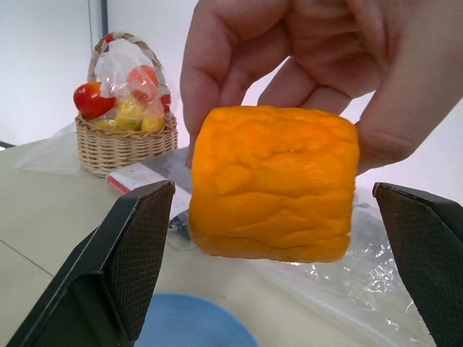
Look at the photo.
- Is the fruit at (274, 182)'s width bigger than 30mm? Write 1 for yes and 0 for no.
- 1
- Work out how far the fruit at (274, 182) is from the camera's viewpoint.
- The fruit at (274, 182) sits about 91mm away.
